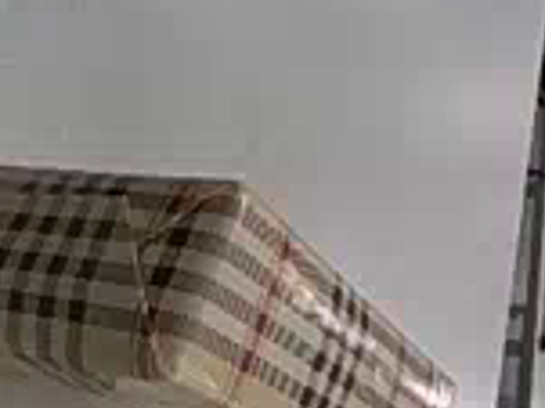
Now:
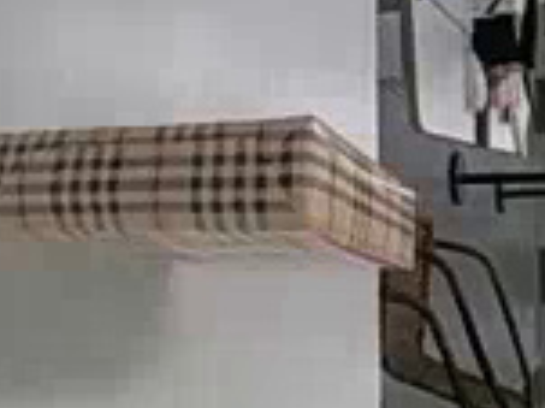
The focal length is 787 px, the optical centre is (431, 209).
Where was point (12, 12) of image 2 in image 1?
out of view
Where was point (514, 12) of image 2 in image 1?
out of view
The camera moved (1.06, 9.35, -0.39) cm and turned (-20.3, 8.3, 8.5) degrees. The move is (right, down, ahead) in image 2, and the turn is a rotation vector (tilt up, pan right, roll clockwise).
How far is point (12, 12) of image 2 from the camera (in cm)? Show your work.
Match in image 1: out of view, so can't triangulate
Depth ≈ 24.1 cm
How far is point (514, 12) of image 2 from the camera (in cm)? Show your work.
Match in image 1: out of view, so can't triangulate
Depth ≈ 148.2 cm
